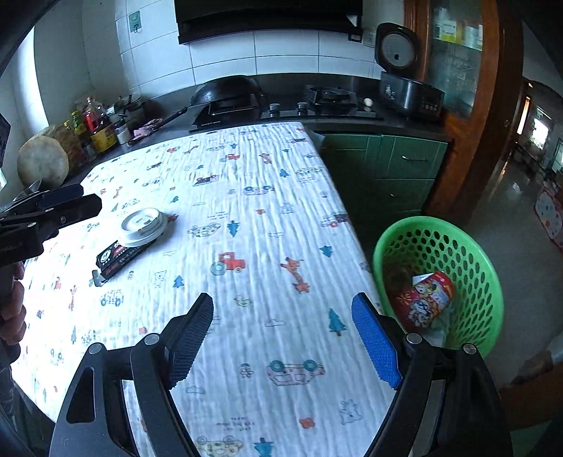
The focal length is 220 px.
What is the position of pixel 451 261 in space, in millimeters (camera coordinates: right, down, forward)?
(353, 45, 342)

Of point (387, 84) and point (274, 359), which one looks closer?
point (274, 359)

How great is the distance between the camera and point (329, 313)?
0.224m

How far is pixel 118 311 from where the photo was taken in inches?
8.78

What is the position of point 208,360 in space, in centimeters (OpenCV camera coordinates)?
(-7.6, 12.7, 19.2)

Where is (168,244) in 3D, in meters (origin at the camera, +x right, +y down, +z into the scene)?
(-0.170, 0.008, 0.298)

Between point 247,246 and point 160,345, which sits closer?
point 160,345

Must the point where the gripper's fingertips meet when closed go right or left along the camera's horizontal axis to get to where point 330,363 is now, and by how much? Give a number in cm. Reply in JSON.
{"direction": "right", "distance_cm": 4.9}

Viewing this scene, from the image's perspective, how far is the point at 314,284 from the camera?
0.248 m

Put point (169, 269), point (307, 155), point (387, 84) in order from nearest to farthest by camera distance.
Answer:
1. point (169, 269)
2. point (307, 155)
3. point (387, 84)

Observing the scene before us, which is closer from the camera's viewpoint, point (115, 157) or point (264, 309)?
point (264, 309)

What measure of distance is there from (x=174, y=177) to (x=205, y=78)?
846 millimetres

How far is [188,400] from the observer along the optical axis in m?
0.161

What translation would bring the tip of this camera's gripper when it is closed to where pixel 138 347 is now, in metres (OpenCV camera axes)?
(-0.054, 0.004, -0.069)

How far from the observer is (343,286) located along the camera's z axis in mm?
244

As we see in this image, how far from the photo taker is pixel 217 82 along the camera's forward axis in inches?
27.04

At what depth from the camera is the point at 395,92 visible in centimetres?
70.4

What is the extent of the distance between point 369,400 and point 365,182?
2.791 feet

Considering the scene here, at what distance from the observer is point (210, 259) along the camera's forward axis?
0.908 feet

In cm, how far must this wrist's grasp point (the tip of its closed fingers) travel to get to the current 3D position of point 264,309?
11.1

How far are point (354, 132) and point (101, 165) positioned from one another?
3.121ft

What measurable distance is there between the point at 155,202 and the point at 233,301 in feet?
0.900

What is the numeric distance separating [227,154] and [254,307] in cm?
37.7

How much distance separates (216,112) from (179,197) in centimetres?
58.3

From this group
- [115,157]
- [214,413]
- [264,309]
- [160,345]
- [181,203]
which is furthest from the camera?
[115,157]

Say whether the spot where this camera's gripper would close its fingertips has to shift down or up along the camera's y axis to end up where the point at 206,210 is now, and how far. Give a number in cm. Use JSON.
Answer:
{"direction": "up", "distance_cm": 8.4}

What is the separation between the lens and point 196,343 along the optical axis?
0.086m
